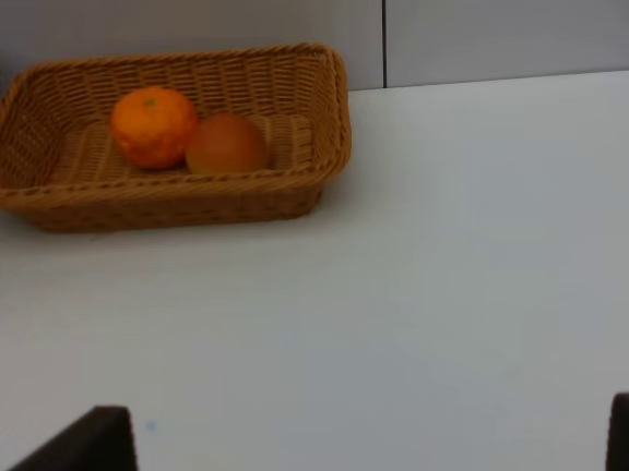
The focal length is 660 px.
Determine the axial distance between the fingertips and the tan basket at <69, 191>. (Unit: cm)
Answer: Estimated 37.6 cm.
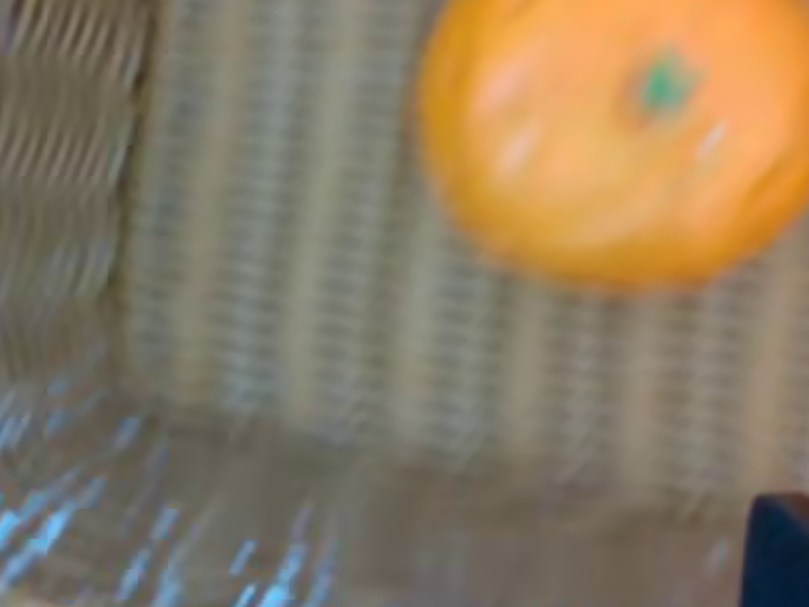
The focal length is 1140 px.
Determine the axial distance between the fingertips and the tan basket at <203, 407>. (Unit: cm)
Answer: Estimated 12.4 cm.
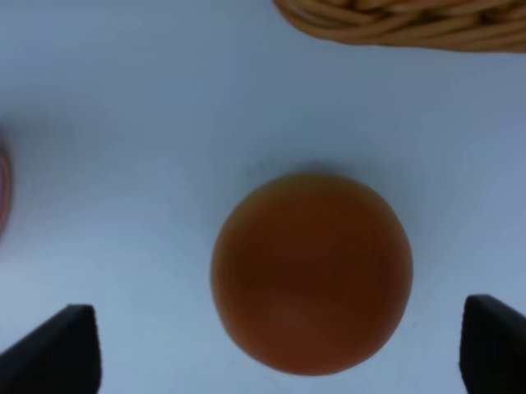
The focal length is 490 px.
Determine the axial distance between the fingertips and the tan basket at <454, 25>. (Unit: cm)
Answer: Estimated 6.5 cm.
